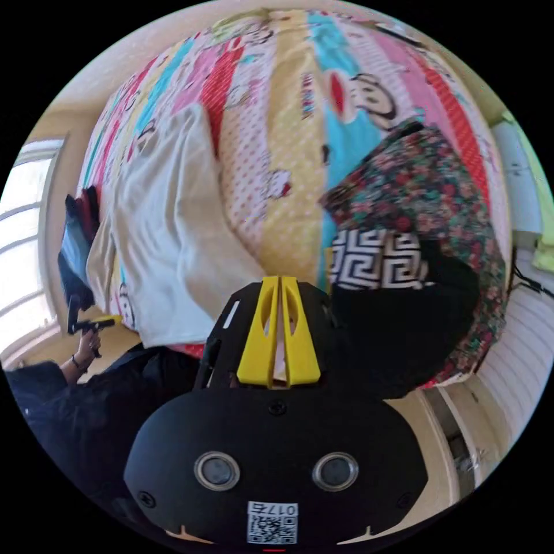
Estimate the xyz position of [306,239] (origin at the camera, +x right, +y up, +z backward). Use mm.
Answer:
(49, 65, -245)

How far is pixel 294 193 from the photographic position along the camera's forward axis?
22.9 cm

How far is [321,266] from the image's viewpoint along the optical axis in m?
0.251

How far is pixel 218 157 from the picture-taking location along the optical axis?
239 millimetres

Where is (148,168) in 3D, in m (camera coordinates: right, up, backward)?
(-0.337, 0.298, -0.285)

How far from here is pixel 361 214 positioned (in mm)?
196

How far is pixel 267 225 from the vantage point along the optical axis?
0.255 m

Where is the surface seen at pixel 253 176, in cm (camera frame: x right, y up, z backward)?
(-3.7, 17.5, -23.7)

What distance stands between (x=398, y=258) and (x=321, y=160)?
0.180 m

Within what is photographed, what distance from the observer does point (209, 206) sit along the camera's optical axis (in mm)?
250

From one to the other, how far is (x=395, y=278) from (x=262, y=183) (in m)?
0.234

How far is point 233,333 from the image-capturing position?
7.6cm

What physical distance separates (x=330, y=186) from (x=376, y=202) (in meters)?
0.071

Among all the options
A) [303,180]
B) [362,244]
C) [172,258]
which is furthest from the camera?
[172,258]

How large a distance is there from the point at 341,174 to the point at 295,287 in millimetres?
203

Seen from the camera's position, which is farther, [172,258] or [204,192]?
[172,258]

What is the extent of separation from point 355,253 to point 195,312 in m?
0.316

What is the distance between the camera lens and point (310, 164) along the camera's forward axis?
207mm

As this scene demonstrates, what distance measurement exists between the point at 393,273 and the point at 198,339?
379mm

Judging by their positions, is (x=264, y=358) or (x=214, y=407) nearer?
(x=214, y=407)

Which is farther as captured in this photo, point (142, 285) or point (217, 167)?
point (142, 285)

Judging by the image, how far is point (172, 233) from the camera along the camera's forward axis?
0.301 m

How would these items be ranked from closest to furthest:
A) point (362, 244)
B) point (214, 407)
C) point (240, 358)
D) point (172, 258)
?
point (214, 407) < point (240, 358) < point (362, 244) < point (172, 258)
